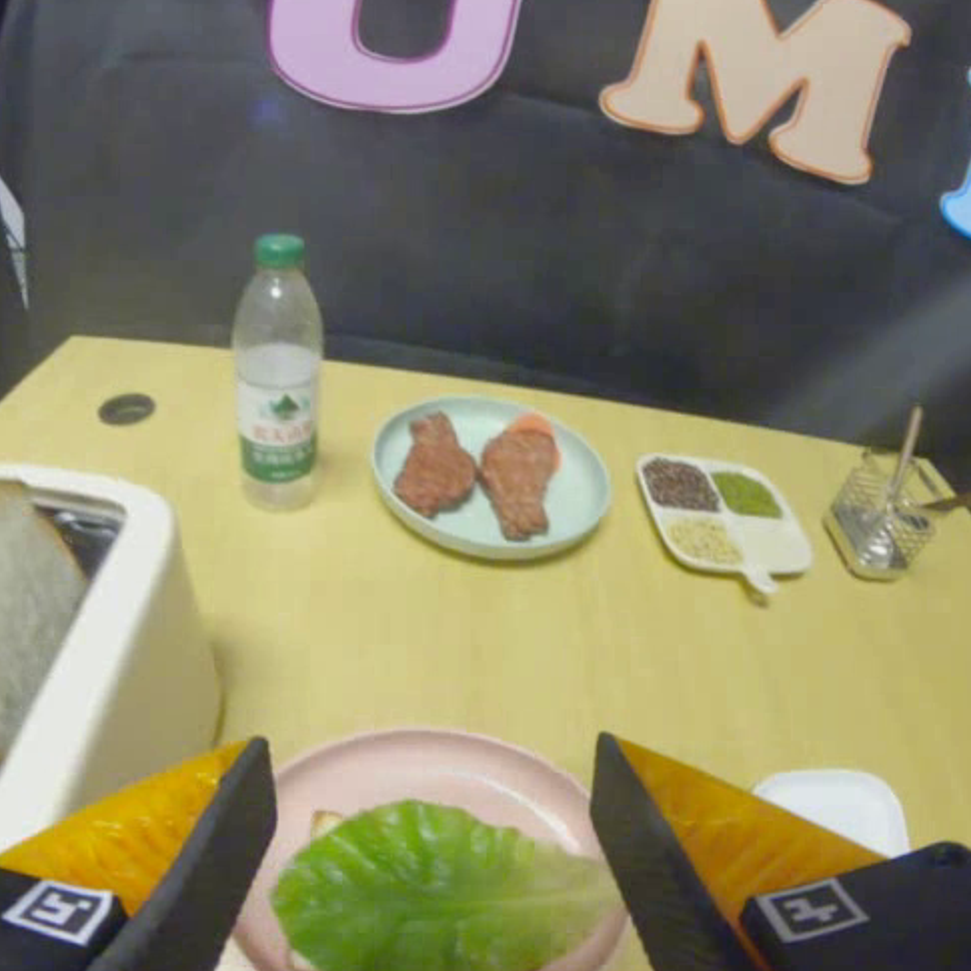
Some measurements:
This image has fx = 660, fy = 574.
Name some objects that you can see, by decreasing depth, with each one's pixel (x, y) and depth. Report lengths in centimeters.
brown meat piece: [517, 467]; 56.8 cm
light green plate: [577, 499]; 55.8 cm
brown meat piece: [437, 475]; 54.9 cm
white divided sauce dish: [753, 549]; 53.3 cm
plastic water bottle: [277, 325]; 40.5 cm
white dish: [855, 805]; 32.3 cm

